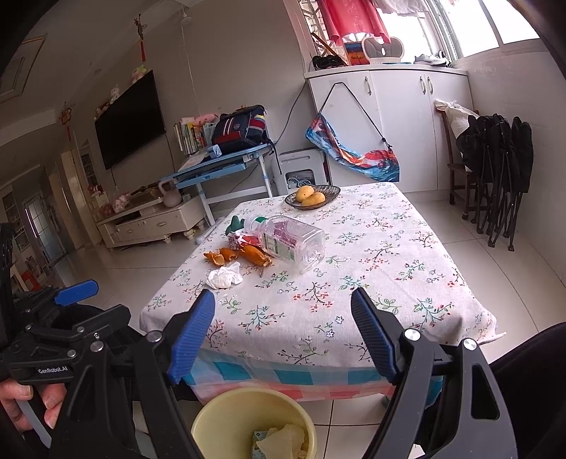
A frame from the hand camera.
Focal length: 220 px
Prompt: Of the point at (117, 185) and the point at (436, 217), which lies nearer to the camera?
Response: The point at (436, 217)

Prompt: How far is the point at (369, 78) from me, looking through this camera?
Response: Roughly 1.03 m

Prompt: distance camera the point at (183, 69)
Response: Roughly 1.35 m

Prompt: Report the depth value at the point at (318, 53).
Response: Roughly 1.32 m

